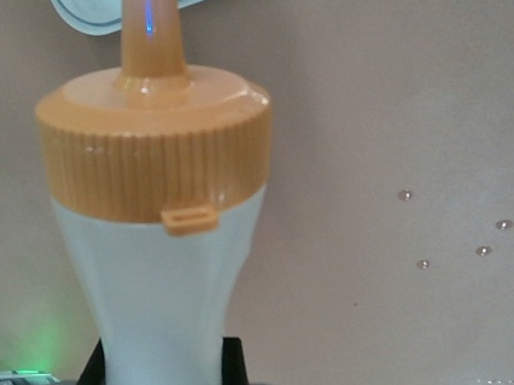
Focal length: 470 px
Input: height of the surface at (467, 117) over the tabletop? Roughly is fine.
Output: ~0 cm
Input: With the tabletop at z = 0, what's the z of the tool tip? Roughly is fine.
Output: ~17 cm
